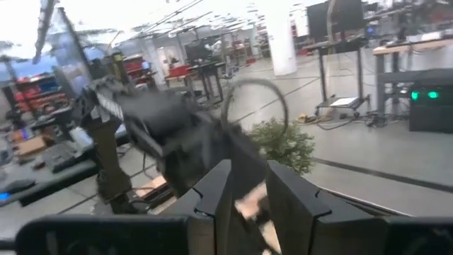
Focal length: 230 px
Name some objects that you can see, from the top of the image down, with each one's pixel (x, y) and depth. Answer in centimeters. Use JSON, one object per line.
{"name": "black monitor", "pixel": [345, 15], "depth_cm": 278.1}
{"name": "black rolling cart", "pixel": [340, 27], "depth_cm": 286.8}
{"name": "black monitor", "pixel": [195, 50], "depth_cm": 492.8}
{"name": "red storage bin", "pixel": [133, 65], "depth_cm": 470.6}
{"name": "red storage bin", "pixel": [182, 70], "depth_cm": 498.3}
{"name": "black rolling cart", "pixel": [204, 71], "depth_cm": 509.8}
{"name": "wooden workbench", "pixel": [396, 76], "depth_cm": 250.1}
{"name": "red storage bin", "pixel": [29, 93], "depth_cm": 368.5}
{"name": "white paper sheet", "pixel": [345, 101], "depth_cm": 324.3}
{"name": "black equipment box", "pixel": [431, 110], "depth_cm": 220.6}
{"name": "cardboard box", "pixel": [25, 149], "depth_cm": 371.1}
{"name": "green leafy plant", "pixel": [294, 150], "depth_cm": 51.7}
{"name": "black equipment box", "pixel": [60, 156], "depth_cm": 112.7}

